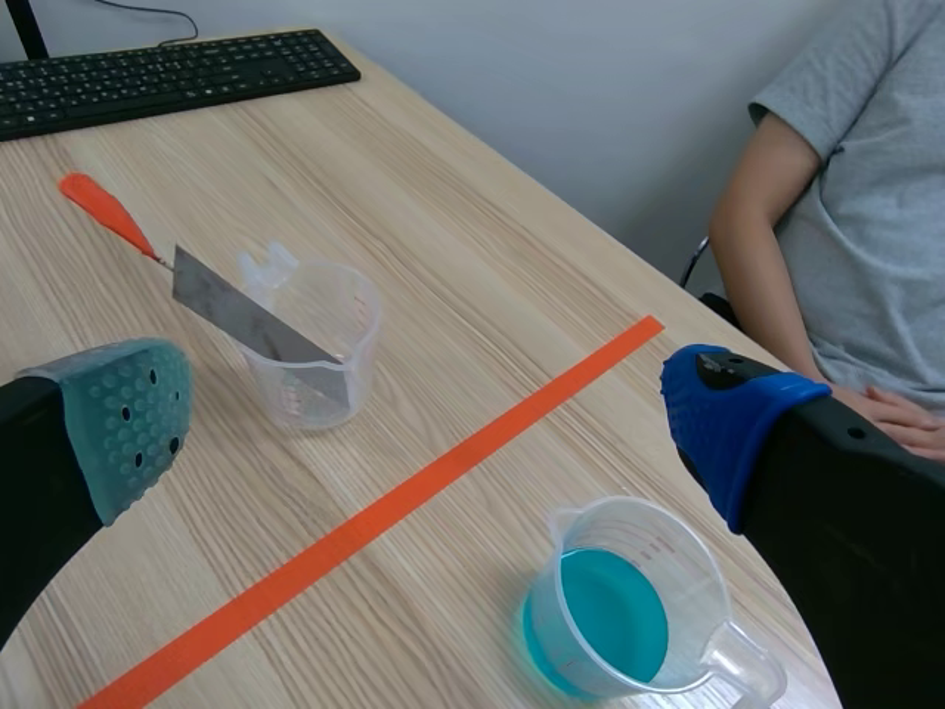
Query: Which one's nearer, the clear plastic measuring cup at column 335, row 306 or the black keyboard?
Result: The clear plastic measuring cup.
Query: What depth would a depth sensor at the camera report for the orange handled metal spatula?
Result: 32.0 centimeters.
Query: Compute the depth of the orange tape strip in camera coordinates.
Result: 28.9 centimeters.
